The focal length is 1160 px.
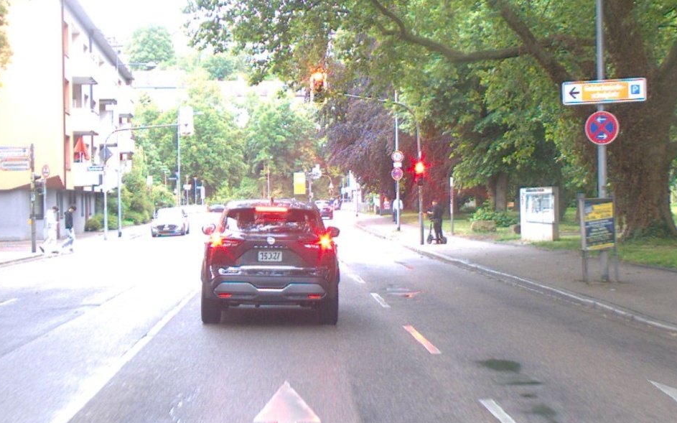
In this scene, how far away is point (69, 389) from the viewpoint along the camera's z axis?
974cm

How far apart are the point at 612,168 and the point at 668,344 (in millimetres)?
19776

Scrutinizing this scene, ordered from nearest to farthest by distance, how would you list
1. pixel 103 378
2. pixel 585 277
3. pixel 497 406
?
pixel 497 406
pixel 103 378
pixel 585 277

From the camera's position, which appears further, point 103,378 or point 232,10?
point 232,10

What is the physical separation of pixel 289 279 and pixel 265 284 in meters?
0.31

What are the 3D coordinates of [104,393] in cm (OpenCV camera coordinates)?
(-195, 144, 964)

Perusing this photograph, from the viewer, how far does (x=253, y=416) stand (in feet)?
28.5

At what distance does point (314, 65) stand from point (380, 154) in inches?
1345

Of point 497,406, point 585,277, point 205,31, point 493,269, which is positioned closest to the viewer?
point 497,406

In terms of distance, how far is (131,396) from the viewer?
31.0 ft

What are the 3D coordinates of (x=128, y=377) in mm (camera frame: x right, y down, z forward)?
(-1909, 1436, 10480)

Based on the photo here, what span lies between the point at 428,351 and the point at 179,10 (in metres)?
21.0

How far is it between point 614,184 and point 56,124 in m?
31.6

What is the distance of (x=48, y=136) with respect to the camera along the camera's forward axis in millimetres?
55786

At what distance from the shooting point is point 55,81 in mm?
55801

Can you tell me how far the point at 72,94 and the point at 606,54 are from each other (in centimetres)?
3503

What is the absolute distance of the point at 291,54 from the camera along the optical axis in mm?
38433

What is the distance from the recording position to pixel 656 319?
15.6 metres

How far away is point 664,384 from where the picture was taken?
33.8 ft

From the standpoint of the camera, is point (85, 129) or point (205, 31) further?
point (85, 129)

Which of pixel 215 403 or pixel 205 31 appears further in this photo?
pixel 205 31

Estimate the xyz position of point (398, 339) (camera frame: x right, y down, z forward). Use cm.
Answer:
(70, 143, 1363)

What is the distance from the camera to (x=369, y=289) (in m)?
22.1
